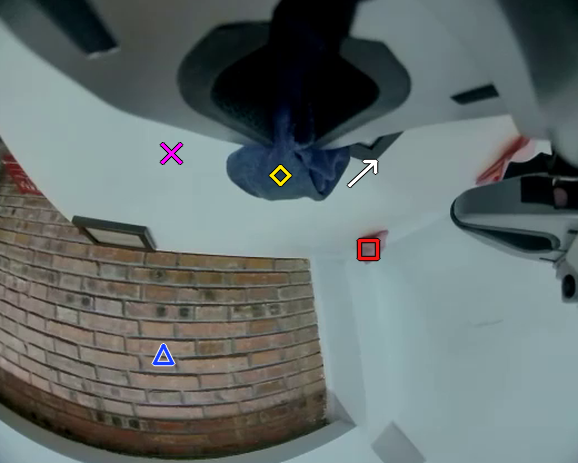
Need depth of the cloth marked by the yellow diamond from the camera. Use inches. roughly 4.4 inches
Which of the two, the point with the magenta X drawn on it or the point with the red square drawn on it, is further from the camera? the point with the red square drawn on it
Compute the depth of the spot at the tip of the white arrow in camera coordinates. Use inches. roughly 6.5 inches
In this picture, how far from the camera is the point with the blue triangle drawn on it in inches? roughly 15.3 inches
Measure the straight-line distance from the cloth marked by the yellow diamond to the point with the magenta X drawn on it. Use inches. roughly 4.4 inches
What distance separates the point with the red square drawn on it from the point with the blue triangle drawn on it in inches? roughly 27.4 inches
